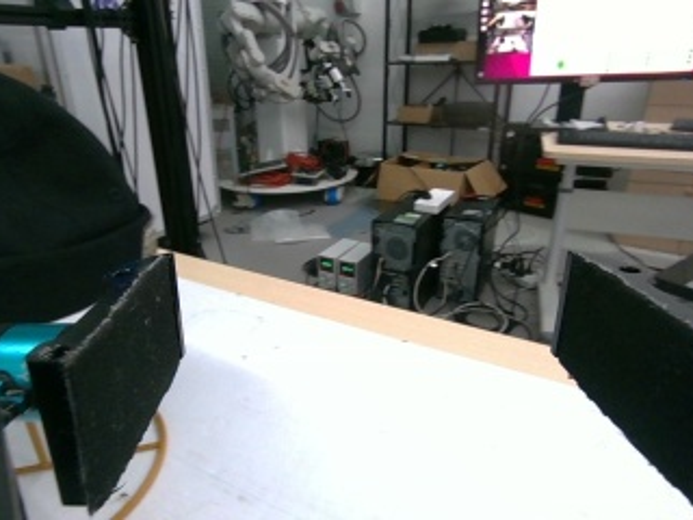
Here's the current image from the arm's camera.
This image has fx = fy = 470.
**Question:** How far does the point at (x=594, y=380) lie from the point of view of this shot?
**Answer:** 0.3 ft

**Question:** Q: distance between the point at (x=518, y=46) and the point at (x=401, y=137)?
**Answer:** 6.3 ft

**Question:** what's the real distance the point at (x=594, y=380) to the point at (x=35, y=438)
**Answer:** 1.2 ft

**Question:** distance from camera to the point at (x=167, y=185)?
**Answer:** 4.6 ft

